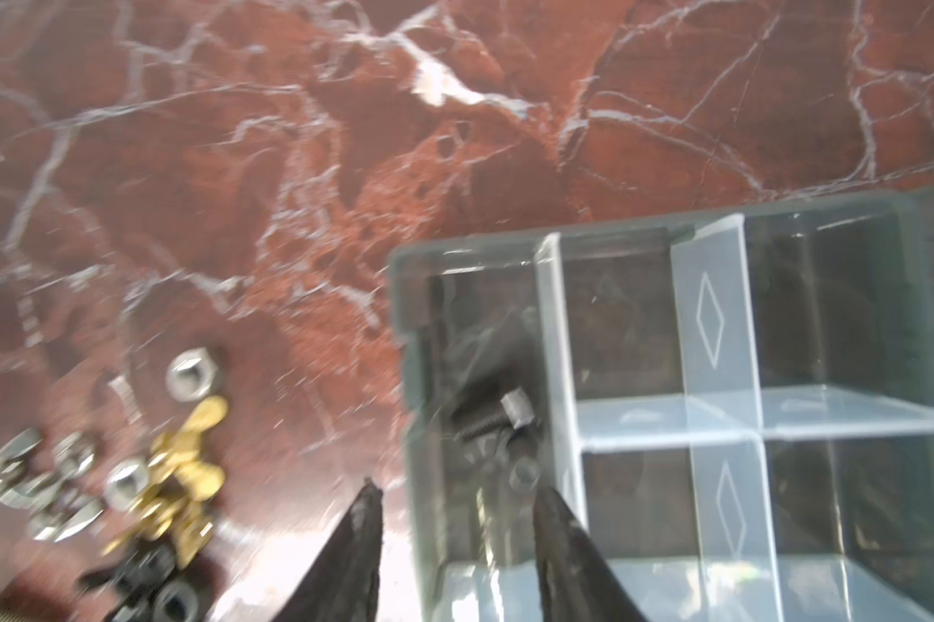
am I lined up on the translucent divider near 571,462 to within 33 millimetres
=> no
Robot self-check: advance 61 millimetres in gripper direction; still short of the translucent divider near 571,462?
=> no
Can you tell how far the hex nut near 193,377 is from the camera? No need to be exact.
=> 213 millimetres
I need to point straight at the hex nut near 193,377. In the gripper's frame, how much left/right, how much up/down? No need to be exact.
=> 142 millimetres left, then 51 millimetres down
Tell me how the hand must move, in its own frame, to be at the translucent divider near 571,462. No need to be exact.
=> 44 millimetres right, then 30 millimetres down, then 36 millimetres forward
